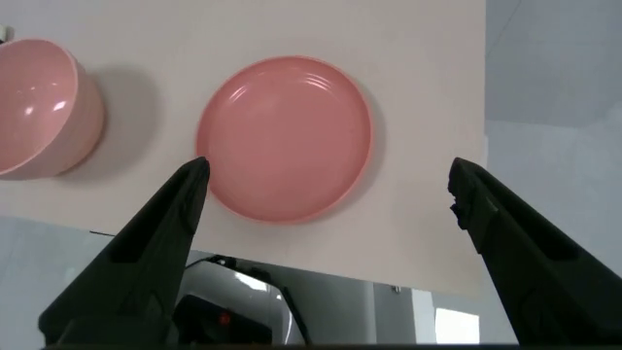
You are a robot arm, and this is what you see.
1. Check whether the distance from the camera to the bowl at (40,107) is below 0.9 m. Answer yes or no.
Yes.
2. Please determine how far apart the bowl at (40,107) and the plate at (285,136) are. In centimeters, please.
28.3 cm.
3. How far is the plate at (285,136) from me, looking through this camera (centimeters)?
32.1 cm.
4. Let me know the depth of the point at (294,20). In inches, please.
14.1 in.
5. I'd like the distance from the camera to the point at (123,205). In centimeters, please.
32.9 cm.
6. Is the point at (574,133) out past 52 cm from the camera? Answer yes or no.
Yes.
